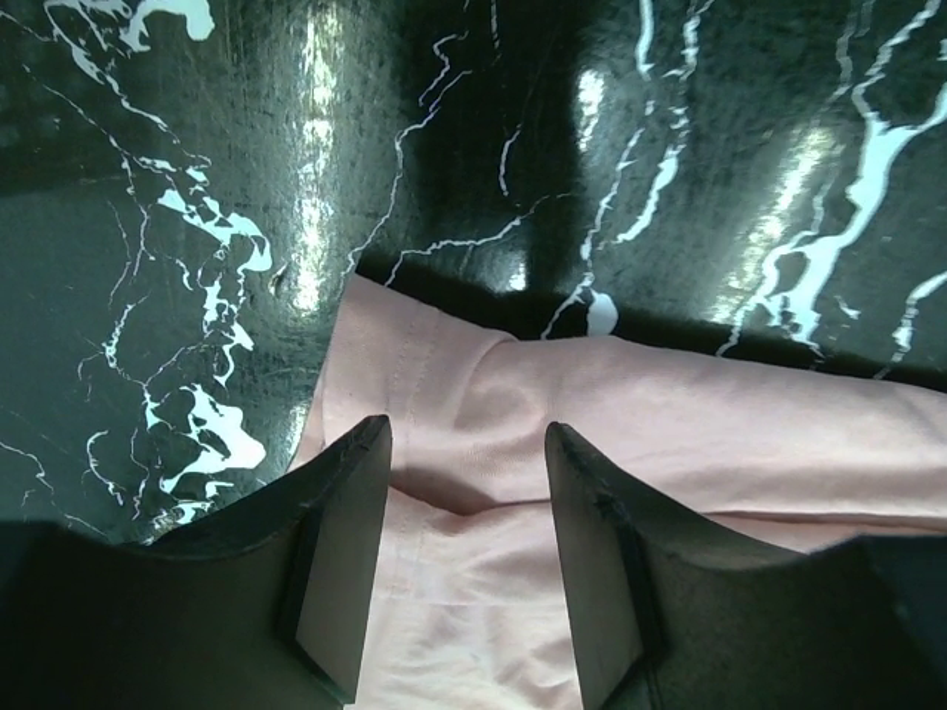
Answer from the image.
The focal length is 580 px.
1. How far is the pink cloth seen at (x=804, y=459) from the end effector fingertips?
4.4 inches
